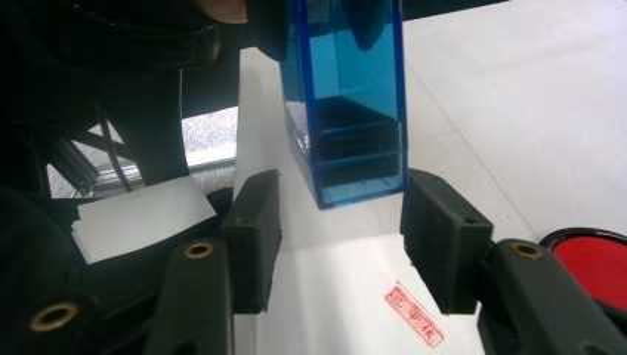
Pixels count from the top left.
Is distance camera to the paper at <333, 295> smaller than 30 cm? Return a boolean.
true
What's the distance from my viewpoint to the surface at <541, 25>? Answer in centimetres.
That's 38.5 cm.
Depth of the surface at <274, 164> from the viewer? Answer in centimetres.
It's 28.3 cm away.
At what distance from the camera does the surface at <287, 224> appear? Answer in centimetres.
23.6 cm.
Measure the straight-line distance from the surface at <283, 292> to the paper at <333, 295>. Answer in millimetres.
Approximately 31 mm.
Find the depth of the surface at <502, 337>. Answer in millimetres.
The camera is 62 mm from the surface at <502, 337>.
